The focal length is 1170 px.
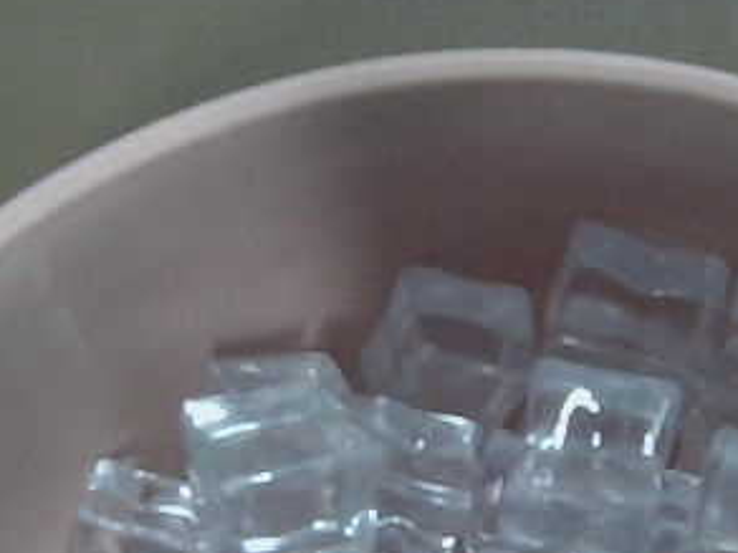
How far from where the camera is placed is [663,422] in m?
0.164

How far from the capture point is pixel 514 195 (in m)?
0.163

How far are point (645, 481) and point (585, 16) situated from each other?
4.11 inches

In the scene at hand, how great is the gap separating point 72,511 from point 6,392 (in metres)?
0.033

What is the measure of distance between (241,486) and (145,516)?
19 mm

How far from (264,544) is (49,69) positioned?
113 mm

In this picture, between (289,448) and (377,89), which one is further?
(289,448)

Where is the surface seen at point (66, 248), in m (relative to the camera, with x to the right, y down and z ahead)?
(-0.035, -0.003, 0.142)

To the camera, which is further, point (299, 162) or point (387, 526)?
point (387, 526)

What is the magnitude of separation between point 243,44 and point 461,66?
0.111 m

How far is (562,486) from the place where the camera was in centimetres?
16.6

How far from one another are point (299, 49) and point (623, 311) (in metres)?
0.096

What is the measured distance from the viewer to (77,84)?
0.237 meters

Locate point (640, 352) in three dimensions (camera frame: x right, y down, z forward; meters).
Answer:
(0.040, 0.011, 0.168)

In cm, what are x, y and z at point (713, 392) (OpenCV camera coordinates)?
(5.0, 1.7, 16.6)

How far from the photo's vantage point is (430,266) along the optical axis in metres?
0.183

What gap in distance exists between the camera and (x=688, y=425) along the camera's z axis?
0.165m

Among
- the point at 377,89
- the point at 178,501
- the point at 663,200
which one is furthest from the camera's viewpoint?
the point at 178,501

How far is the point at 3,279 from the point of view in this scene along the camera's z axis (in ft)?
0.457

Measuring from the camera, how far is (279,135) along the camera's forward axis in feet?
0.451

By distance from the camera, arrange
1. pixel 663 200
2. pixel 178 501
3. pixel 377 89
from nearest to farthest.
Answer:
pixel 377 89, pixel 663 200, pixel 178 501

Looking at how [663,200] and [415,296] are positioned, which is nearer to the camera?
[663,200]

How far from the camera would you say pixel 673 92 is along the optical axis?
0.429 ft
